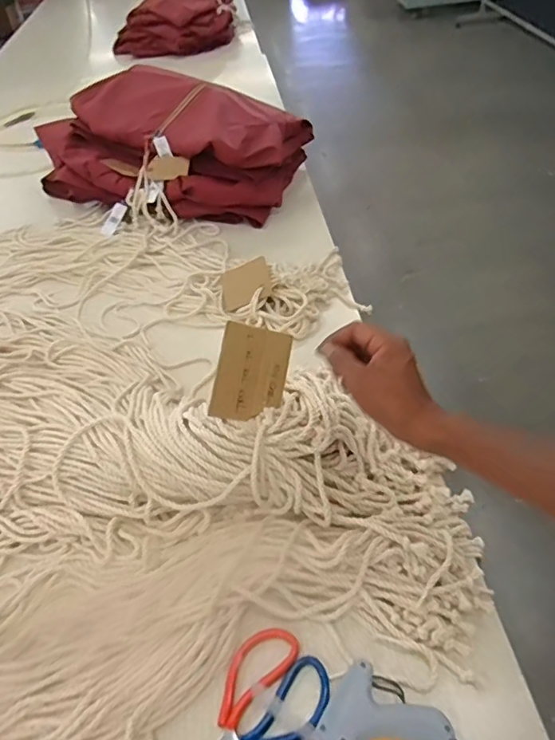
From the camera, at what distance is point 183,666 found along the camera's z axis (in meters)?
0.532

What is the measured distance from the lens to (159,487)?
625mm

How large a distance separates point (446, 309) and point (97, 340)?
1.572m

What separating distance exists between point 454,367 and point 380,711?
1.727 metres

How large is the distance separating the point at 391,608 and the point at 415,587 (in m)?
0.036

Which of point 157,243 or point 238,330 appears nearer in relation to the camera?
point 238,330

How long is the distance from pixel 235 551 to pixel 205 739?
0.178m

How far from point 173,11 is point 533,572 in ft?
7.266

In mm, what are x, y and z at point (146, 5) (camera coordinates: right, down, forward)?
(-512, -1423, 2010)

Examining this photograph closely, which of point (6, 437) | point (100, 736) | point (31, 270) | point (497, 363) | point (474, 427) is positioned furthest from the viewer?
point (497, 363)

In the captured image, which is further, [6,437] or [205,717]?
[6,437]

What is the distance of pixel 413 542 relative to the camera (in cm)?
57.0

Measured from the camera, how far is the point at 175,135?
110.8 cm

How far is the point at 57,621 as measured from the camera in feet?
1.896

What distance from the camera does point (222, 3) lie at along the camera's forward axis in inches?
83.63

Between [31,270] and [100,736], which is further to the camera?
[31,270]

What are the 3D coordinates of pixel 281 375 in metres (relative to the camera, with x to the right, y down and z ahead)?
(0.005, 0.006, 0.628)

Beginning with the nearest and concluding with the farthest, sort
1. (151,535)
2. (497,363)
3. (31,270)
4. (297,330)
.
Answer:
(151,535) → (297,330) → (31,270) → (497,363)

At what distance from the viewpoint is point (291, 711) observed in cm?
50.2

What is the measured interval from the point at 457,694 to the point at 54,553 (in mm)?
482

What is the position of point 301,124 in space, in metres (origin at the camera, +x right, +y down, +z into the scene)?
(0.058, -0.586, 1.231)

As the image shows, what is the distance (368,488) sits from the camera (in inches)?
24.32

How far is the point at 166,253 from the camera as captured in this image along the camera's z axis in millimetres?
1062
